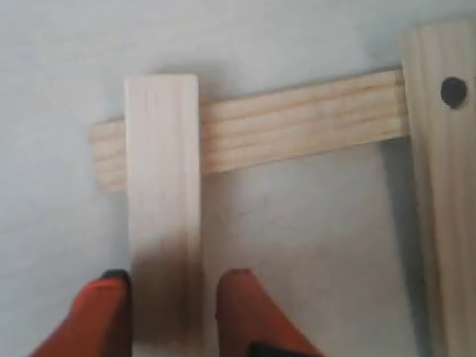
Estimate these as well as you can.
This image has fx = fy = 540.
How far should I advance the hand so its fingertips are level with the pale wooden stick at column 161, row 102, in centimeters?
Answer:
Looks like 1.6cm.
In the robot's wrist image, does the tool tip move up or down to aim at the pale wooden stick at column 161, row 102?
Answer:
Up, in the camera frame.
